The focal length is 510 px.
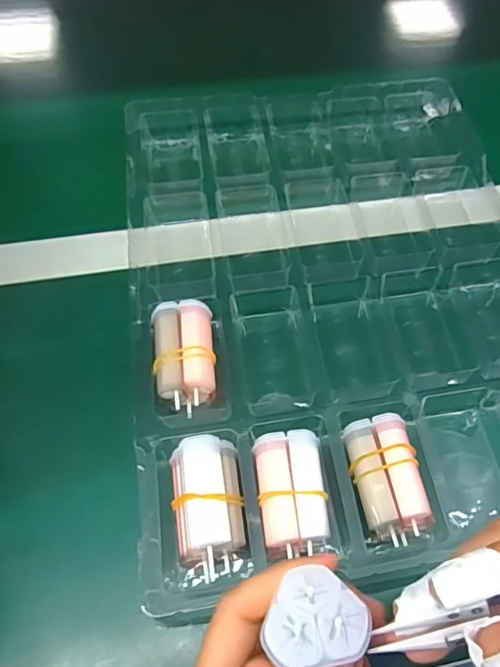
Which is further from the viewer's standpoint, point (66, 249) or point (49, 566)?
point (66, 249)

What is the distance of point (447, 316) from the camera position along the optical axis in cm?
35.1

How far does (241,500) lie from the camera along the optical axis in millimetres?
275

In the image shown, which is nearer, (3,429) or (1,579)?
(1,579)

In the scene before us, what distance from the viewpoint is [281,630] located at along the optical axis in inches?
6.46

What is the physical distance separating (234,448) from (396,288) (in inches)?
6.69

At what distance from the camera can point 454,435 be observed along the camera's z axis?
30.3cm

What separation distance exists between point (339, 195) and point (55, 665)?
0.367m

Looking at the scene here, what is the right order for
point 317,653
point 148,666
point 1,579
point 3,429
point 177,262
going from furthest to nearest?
point 177,262, point 3,429, point 1,579, point 148,666, point 317,653

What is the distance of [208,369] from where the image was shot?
31.4 centimetres

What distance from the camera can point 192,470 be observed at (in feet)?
0.906

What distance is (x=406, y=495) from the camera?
0.844 feet

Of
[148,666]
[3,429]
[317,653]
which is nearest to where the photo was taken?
[317,653]

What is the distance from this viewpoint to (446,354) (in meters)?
0.337

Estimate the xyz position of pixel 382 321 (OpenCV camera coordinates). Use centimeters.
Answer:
(9.5, -0.8, 35.5)

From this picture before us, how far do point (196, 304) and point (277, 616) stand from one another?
0.207 m

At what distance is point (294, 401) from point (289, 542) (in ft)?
0.322

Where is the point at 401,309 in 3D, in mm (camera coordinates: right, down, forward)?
(110, -16, 357)

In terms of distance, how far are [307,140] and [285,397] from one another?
0.852 ft

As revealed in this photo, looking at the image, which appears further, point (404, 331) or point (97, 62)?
point (97, 62)

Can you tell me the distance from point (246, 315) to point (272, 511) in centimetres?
14.8

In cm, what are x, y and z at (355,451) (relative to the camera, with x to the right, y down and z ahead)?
(6.0, 6.7, 27.8)

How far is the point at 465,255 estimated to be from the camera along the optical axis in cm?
38.2
